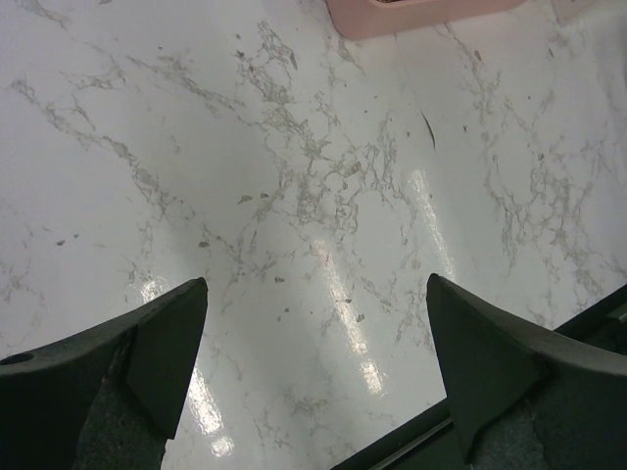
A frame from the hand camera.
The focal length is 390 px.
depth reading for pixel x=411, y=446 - 454mm
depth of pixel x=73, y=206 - 350mm
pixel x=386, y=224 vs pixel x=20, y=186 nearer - pixel x=20, y=186
